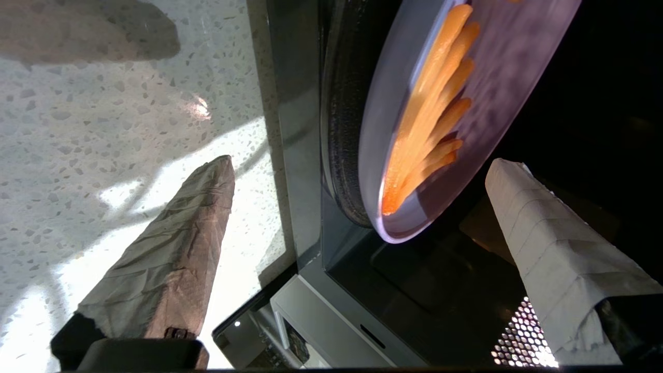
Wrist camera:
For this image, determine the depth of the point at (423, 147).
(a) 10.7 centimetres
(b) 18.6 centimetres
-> b
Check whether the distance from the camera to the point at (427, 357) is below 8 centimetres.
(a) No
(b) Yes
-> a
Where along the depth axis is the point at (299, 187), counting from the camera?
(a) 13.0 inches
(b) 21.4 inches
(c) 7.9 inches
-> c
